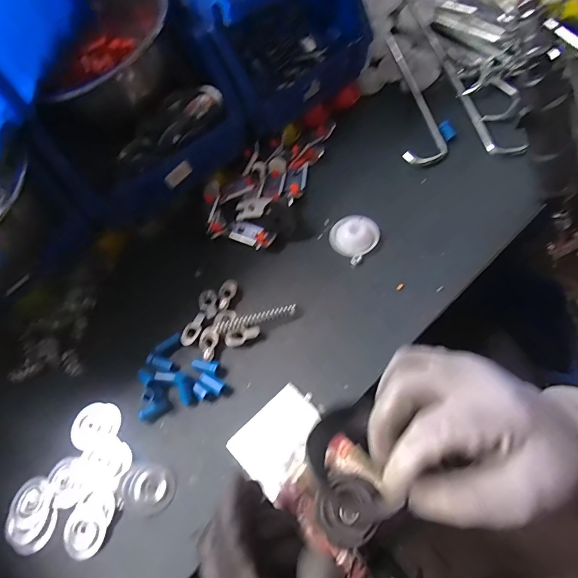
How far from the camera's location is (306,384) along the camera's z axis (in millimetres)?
361

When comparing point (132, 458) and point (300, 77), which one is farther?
point (300, 77)

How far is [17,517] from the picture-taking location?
330 millimetres

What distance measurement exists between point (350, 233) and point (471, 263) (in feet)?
0.417

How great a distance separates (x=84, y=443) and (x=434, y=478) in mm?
302

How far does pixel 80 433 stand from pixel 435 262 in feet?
1.251

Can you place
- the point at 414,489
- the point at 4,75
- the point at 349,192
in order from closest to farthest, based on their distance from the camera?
the point at 414,489 → the point at 4,75 → the point at 349,192

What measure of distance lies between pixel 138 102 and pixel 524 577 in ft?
2.013

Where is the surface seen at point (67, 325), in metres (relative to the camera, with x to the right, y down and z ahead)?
(-0.231, 0.038, 0.413)

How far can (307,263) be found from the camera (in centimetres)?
42.6

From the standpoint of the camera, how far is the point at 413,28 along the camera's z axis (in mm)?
571

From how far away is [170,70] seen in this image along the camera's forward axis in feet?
1.368

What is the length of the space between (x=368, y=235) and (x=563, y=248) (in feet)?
0.770

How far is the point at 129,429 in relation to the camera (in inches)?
14.12

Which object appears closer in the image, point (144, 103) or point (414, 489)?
point (414, 489)

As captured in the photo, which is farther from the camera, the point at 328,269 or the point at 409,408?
the point at 328,269

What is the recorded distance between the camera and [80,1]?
37.4 centimetres

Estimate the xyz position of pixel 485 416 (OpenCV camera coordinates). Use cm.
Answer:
(10.0, 6.5, 20.0)

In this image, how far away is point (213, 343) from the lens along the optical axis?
0.383 meters

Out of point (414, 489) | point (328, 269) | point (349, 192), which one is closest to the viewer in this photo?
point (414, 489)

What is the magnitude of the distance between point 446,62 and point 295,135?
8.99 inches

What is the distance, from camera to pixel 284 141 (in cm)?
49.8

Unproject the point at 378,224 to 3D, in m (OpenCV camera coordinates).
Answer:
(0.099, -0.072, 0.438)
